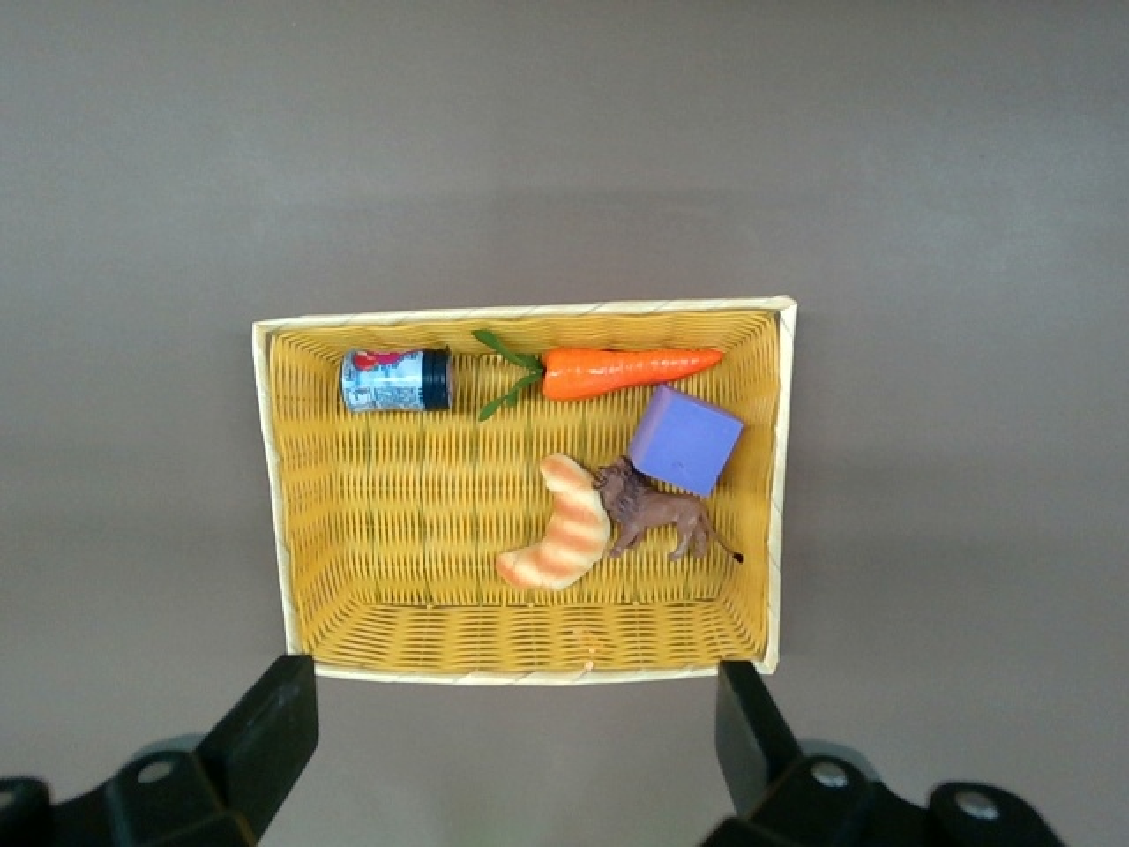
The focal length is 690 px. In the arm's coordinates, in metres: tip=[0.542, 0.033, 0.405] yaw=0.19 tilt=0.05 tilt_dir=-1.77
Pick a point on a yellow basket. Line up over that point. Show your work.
Yellow basket: pixel (397, 503)
Going straight down, the gripper lands at: (559, 421)
Error right in the image ≈ -0.138 m
Error up in the image ≈ -0.069 m
Image right, in the arm's axes = (cos(yaw), sin(yaw)) = (cos(0.19), sin(0.19)) = (0.982, 0.189)
Image up, in the arm's axes = (-sin(yaw), cos(yaw)) = (-0.189, 0.982)
Move = error right × image right + error up × image up = -0.138 × (0.982, 0.189) + (-0.069) × (-0.189, 0.982) = (-0.122, -0.094) m
New position = tip + move = (0.542, 0.033) + (-0.122, -0.094) = (0.420, -0.061) m
Length of the move = √((-0.122)² + (-0.094)²) = 0.154 m
Already lined up (within 0.02 m)? 0.154 ≥ 0.02, so no
